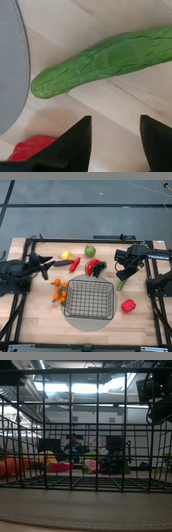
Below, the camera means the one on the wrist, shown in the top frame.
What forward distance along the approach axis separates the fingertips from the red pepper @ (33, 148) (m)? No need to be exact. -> 0.10 metres.
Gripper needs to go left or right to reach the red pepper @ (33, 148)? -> Left.
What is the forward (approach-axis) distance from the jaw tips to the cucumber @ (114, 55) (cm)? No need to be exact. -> 5 centimetres.
